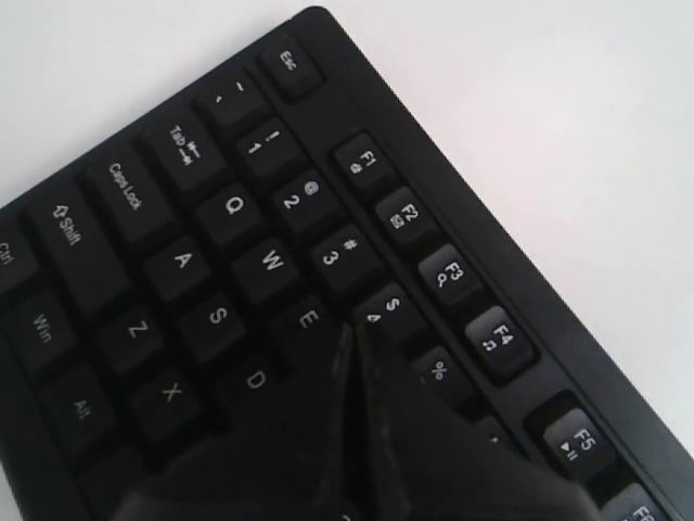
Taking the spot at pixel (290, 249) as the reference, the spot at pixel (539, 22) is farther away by 1.2in.
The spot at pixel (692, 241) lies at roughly 6.0in from the camera.
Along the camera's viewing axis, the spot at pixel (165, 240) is 5.7in out.
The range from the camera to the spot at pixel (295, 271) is 5.5in.
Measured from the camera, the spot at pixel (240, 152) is 5.9in away.
